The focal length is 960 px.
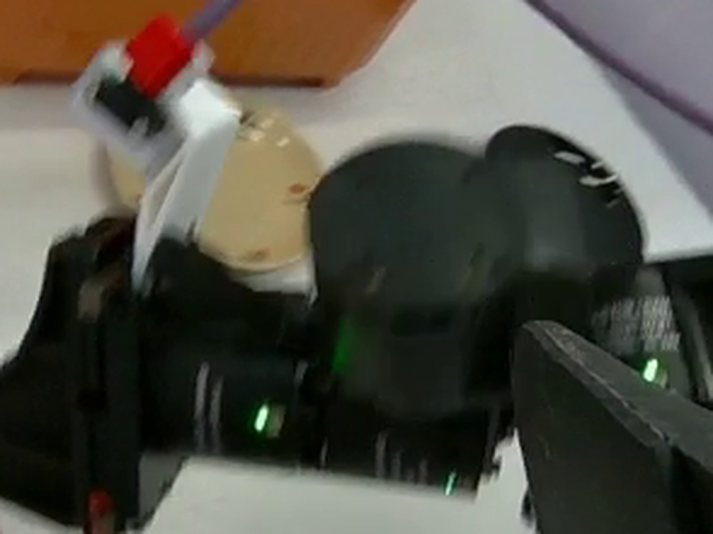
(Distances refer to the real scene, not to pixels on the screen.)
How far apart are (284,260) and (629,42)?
21.32 inches

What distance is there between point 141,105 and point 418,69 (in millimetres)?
548

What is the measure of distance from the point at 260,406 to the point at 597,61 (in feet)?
2.44

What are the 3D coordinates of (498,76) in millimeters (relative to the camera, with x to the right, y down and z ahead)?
(125, -169, 851)

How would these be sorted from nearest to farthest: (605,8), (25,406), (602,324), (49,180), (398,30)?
(602,324)
(25,406)
(49,180)
(398,30)
(605,8)

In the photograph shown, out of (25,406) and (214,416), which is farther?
(25,406)

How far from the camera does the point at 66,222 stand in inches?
21.54

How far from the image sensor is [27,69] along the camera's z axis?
0.58m

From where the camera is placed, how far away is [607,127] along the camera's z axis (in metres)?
0.88

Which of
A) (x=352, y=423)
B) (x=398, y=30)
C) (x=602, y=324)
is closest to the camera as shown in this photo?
(x=602, y=324)

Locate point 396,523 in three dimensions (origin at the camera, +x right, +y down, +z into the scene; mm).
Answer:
(22, 142, 538)

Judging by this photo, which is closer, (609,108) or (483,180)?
(483,180)

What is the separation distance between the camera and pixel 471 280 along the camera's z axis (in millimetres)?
226

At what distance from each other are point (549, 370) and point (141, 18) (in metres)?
0.49

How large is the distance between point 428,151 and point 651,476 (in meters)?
0.16

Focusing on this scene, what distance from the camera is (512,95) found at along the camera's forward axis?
2.764ft

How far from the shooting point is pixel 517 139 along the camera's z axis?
0.822 ft

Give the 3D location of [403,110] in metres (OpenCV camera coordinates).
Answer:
(0.037, -0.125, 0.759)

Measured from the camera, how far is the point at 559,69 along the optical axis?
35.68 inches

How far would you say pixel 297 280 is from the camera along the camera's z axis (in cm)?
60.2

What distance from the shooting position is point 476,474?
291 millimetres

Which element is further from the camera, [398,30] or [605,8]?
[605,8]

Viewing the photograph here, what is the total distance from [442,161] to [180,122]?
0.277 feet
